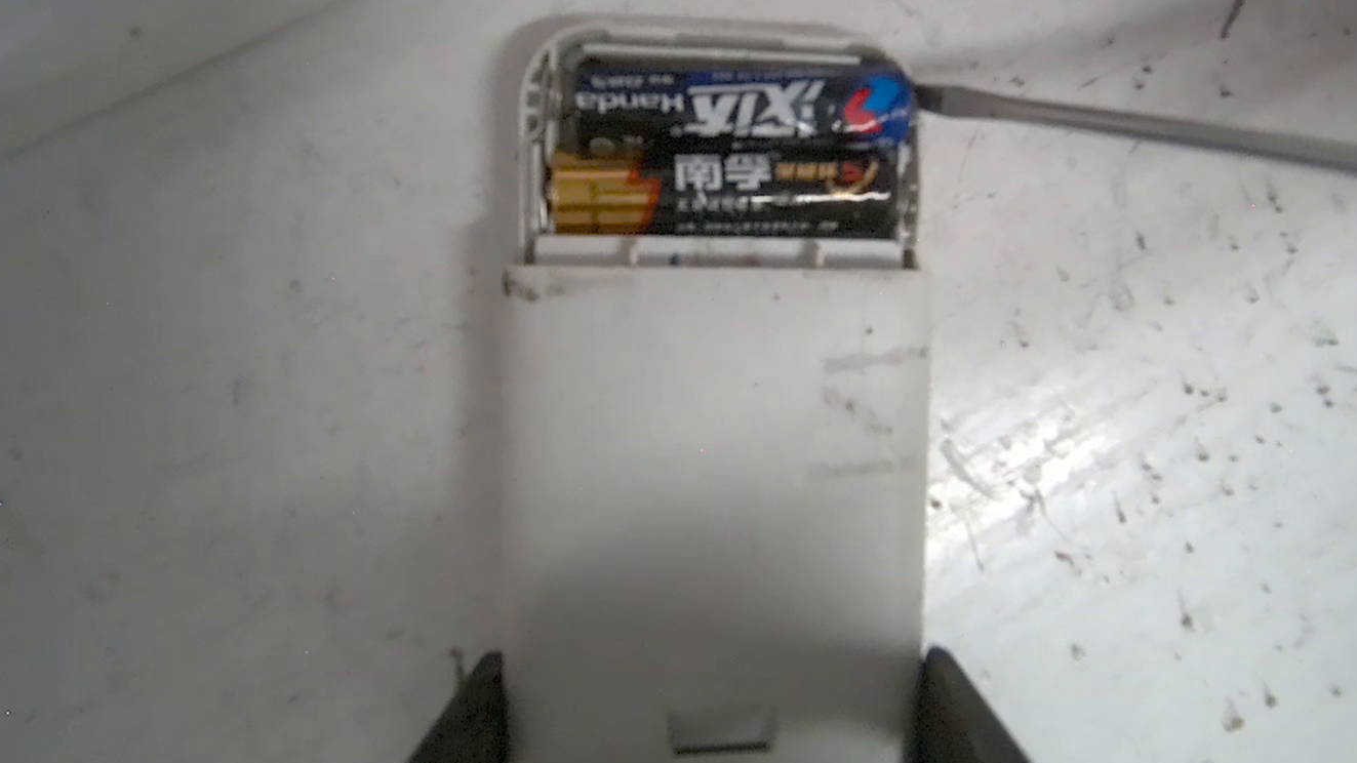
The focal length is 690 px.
* **the battery at (751,189) overall length:** 4.4 cm
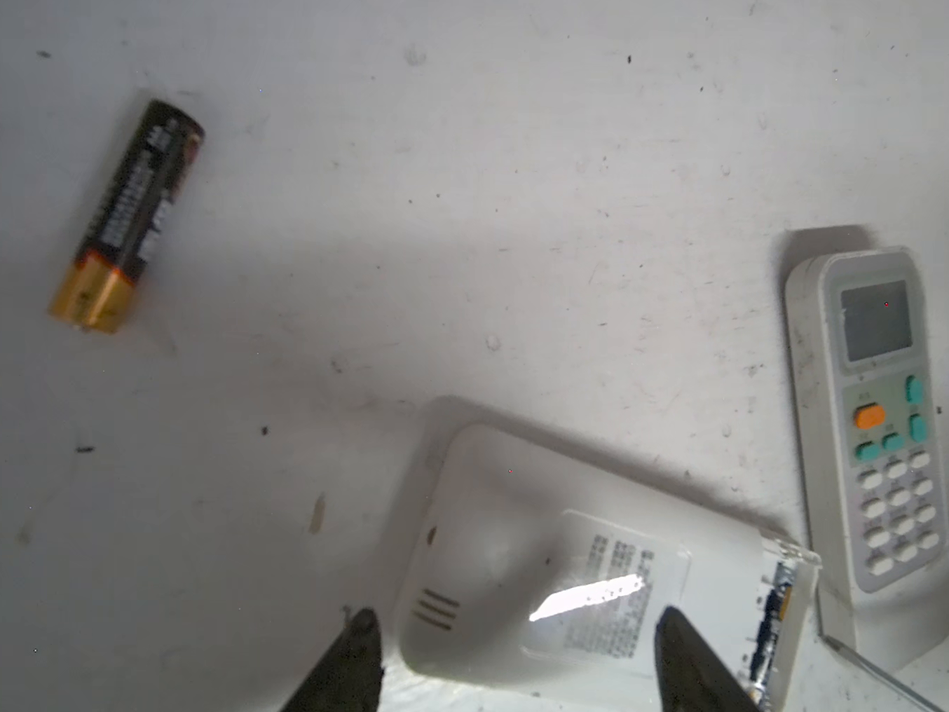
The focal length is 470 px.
* **the white remote overall length:** 13.4 cm
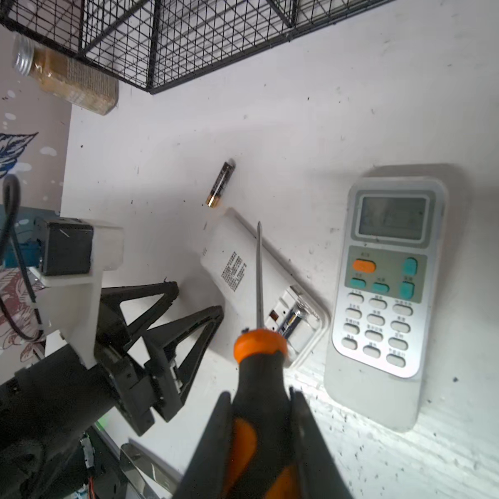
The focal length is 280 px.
* **the white remote control overall length:** 13.4 cm
